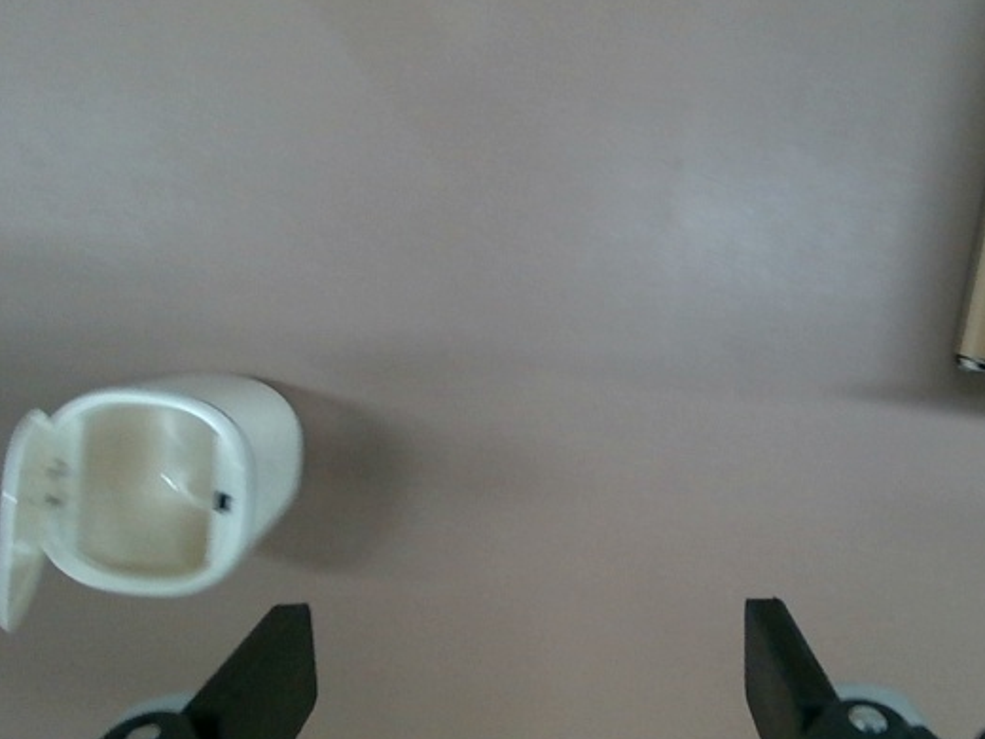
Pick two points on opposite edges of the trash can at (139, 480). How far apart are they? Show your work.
Actual size: about 13.7 cm
Opposite edges: (120, 387), (163, 595)
Apparent size = sqrt((163 - 120)^2 + (595 - 387)^2) = 212 px
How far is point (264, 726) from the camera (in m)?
0.12
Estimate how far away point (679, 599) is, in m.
0.62
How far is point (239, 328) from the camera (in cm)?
58.0
